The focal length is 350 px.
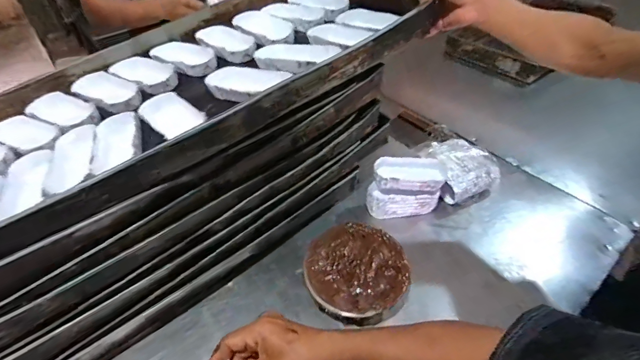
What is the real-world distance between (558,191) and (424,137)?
0.32 m

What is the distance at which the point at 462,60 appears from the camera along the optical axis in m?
1.16

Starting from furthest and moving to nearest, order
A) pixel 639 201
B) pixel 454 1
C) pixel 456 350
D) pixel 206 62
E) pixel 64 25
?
pixel 64 25 → pixel 639 201 → pixel 206 62 → pixel 454 1 → pixel 456 350

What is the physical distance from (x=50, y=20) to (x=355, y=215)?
7.375ft

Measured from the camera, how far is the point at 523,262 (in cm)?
68.3

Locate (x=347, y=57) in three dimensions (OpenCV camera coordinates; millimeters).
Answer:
(42, -183, 530)

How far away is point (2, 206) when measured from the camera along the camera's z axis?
1.434 ft

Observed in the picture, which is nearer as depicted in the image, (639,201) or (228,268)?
(228,268)

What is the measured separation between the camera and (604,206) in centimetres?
76.4

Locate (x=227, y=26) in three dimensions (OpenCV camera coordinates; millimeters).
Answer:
(-180, -296, 687)

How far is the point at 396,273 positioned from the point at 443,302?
4.87 inches

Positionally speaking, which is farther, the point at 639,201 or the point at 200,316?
the point at 639,201

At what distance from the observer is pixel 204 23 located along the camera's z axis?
70.6 centimetres

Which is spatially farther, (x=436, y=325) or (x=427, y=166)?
(x=427, y=166)

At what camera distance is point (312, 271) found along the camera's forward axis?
608 mm

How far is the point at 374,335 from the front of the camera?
384mm

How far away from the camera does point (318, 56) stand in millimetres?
582

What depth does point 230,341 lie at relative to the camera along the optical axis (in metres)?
0.37

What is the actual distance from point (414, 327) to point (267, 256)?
36.4 cm

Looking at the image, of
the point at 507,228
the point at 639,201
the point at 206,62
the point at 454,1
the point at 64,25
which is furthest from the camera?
the point at 64,25

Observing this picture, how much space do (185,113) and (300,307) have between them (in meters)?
0.38

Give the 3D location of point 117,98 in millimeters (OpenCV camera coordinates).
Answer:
(-345, -139, 605)

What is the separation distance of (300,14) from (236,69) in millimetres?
222
